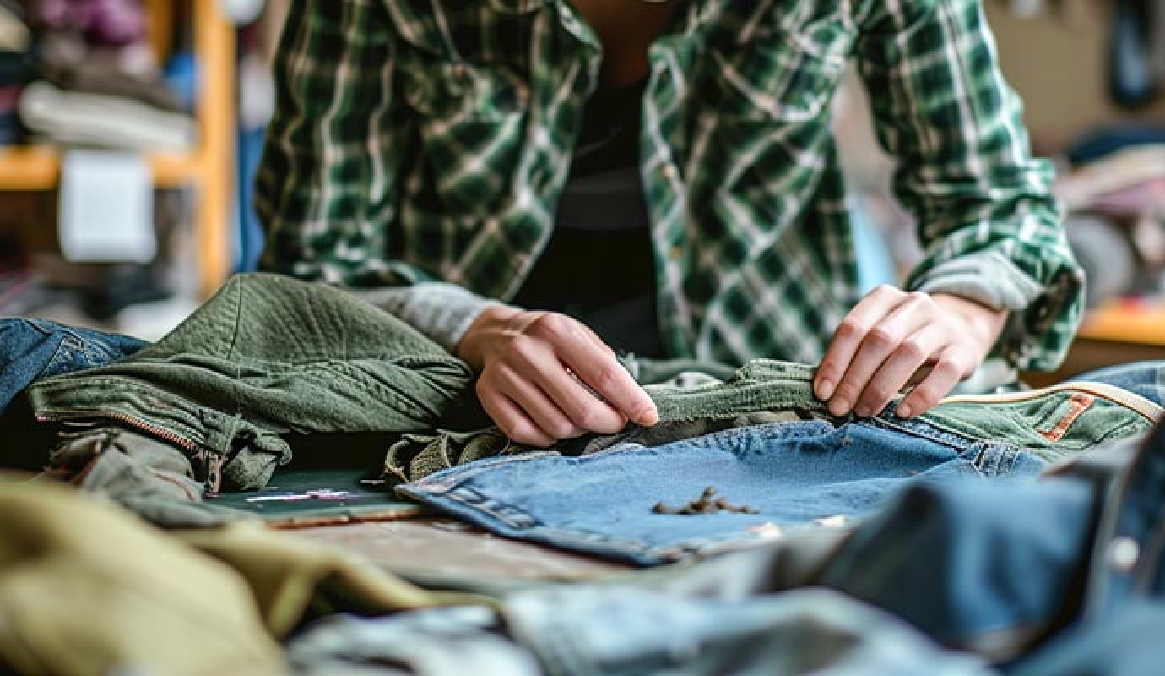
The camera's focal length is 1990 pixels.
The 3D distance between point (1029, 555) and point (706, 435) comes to 1.4 feet.
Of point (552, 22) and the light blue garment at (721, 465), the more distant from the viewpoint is point (552, 22).
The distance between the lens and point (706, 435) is 4.7 feet.
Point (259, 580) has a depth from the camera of 3.5 feet.
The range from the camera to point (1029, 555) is 3.4 feet.
